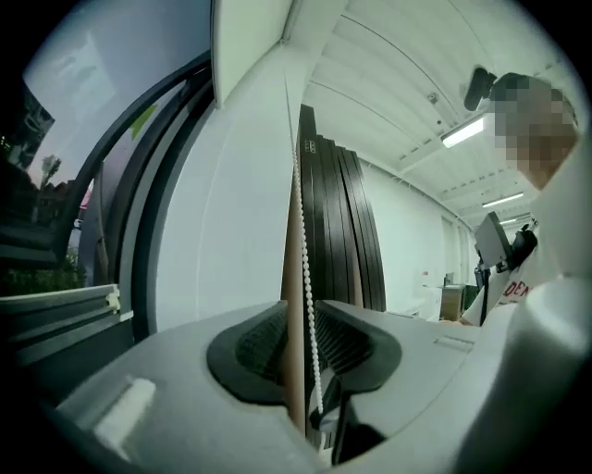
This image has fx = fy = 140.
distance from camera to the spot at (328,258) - 46.9 centimetres
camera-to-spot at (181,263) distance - 21.3 centimetres
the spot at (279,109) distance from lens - 32.7 centimetres
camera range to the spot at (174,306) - 19.4 centimetres
